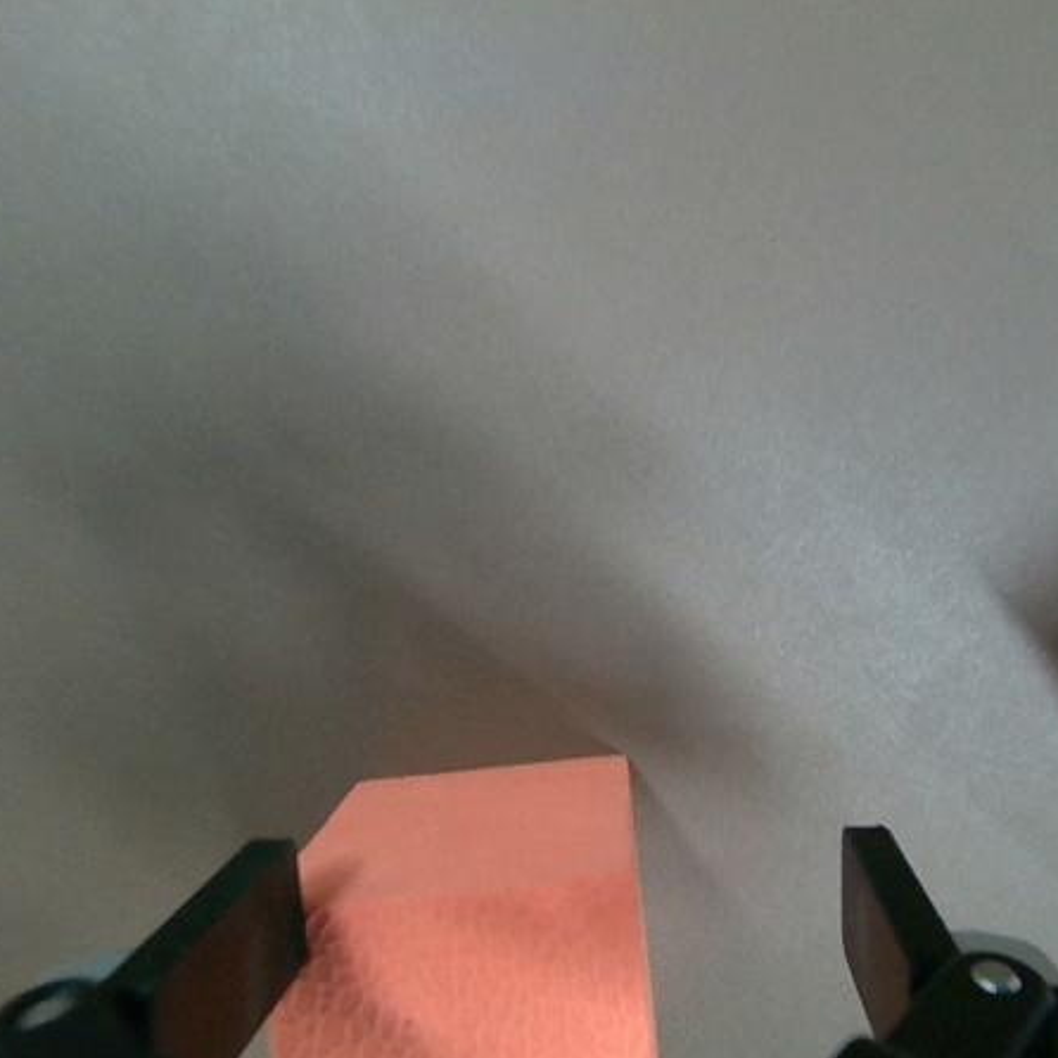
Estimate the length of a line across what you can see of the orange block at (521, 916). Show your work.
Real span ≈ 5.0 cm
Endpoints: (309, 916), (641, 916)
Apparent span = 641 - 309 = 332 px
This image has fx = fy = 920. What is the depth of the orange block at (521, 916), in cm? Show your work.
Distance from the camera = focal length * real span / apparent span = 920 * 5.0 / 332 = 13.9 cm
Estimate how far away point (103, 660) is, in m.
0.193
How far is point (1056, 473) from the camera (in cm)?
19.8
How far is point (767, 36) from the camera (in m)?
0.193
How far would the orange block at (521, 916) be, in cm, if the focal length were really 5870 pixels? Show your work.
Distance from the camera = focal length * real span / apparent span = 5870 * 5.0 / 332 = 88.4 cm
